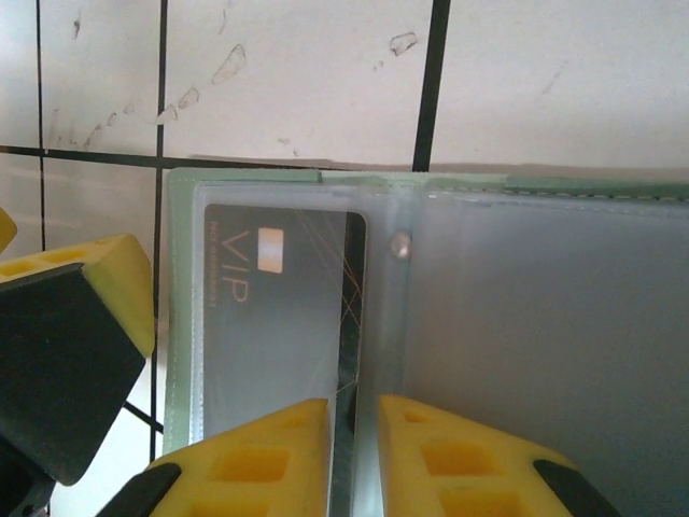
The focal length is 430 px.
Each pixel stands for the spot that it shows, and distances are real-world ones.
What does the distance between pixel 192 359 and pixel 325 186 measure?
0.078 m

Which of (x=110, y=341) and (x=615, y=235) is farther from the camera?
(x=110, y=341)

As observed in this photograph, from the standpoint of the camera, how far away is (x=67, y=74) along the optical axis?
0.182m

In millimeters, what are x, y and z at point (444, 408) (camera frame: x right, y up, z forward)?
(22, -32, 92)

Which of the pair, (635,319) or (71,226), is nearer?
(635,319)

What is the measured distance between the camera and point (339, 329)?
0.104 meters

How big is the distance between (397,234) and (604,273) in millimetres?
40

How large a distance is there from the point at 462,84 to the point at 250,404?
3.97 inches

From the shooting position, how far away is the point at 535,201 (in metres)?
0.078

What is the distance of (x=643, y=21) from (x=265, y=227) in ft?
0.291

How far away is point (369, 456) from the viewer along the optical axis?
10.4 cm

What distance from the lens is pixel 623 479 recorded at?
74 mm

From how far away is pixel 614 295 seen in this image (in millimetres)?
72

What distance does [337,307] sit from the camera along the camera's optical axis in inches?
4.07

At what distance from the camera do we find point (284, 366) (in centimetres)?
11.5

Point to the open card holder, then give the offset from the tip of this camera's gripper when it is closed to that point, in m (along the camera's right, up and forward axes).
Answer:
(538, 323), offset (0.034, 0.023, -0.014)

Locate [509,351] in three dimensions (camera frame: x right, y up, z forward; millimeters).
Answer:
(32, -17, 83)

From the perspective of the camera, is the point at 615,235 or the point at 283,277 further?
the point at 283,277
